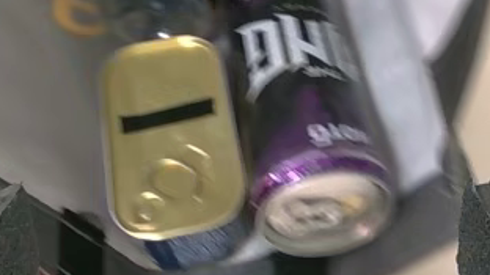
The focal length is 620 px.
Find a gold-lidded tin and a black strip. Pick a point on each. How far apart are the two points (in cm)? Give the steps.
Gold-lidded tin: at (173, 151), depth ≈ 26.6 cm
Black strip: at (131, 124), depth ≈ 27.2 cm
Difference across the image ≈ 2.3 cm
Depth difference = 27.2 − 26.6 = 0.6 cm
Total distance = √(difference across the image² + depth difference²) = √(2.3² + 0.6²) = 2.4 cm
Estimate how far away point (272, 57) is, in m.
0.26
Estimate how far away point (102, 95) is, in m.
0.28
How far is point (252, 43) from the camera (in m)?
0.27
